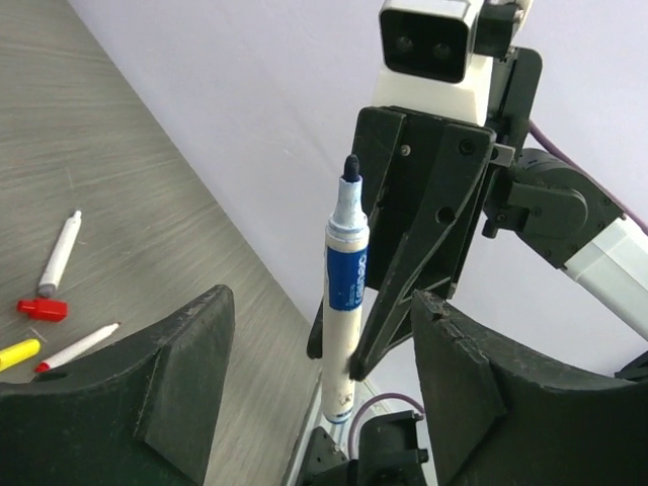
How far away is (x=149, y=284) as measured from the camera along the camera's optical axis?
1.513 ft

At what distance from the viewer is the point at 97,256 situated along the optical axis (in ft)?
1.388

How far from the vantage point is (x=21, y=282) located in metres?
0.344

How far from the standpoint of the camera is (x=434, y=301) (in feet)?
0.411

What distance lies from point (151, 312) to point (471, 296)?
472mm

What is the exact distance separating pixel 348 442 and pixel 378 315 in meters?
0.494

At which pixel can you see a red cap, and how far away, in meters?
[42, 308], 0.335 meters

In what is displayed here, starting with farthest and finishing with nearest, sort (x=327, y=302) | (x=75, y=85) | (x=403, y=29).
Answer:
(x=75, y=85) > (x=403, y=29) > (x=327, y=302)

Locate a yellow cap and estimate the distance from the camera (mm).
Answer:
(13, 353), 303 mm

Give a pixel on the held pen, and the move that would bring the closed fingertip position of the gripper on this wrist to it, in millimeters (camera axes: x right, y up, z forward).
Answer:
(345, 293), offset (9, 1, 7)

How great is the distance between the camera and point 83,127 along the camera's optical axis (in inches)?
20.16

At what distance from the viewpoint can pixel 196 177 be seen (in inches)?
26.40

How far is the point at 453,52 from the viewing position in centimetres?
19.5

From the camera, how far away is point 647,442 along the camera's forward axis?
1.66 inches

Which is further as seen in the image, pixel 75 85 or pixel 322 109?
pixel 322 109

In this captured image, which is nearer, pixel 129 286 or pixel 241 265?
pixel 129 286

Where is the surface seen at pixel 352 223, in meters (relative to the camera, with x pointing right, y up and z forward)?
(0.009, 0.006, 0.141)

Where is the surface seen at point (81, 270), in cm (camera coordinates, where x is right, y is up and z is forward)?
(-22.1, -2.5, 39.9)

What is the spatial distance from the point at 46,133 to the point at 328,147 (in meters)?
0.361

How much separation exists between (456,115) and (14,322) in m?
0.337
